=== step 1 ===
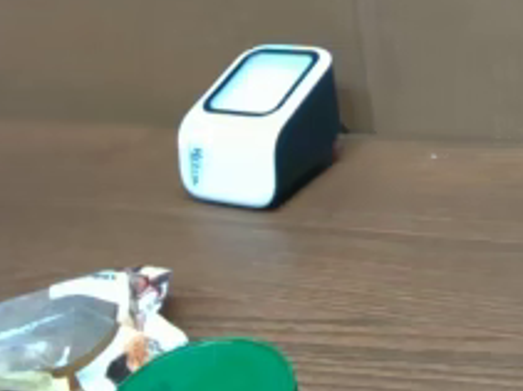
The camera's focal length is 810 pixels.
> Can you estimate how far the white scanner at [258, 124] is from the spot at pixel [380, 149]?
Looks like 128 mm.
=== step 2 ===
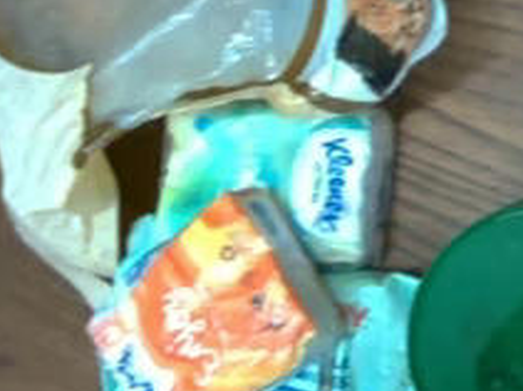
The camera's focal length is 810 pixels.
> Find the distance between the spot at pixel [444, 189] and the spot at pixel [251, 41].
About 82 mm.
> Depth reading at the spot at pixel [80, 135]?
Roughly 252 mm.
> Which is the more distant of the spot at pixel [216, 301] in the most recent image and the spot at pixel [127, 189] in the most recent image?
the spot at pixel [127, 189] in the most recent image
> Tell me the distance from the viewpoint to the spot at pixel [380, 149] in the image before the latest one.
That's 667 mm.
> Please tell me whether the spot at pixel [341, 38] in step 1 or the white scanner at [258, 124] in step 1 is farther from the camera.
Farther: the spot at pixel [341, 38] in step 1
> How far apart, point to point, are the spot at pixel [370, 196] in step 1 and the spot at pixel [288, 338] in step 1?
approx 173 mm
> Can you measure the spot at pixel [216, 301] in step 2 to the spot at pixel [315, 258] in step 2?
Looks like 37 mm.
